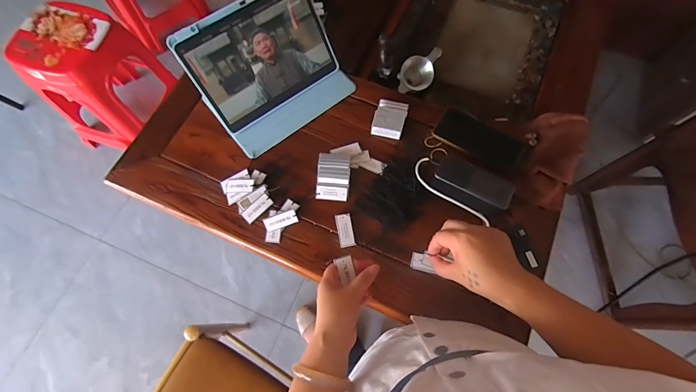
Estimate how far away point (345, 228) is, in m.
0.599
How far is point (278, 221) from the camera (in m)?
0.603
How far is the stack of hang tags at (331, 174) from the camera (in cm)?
63.4
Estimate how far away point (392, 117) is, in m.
0.660
